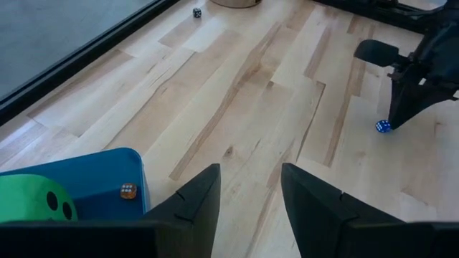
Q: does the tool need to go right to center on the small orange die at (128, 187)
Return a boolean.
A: false
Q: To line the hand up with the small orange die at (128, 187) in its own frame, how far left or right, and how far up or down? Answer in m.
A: 0.124 to the left / 0.090 down
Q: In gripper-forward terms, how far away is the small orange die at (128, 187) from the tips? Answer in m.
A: 0.120
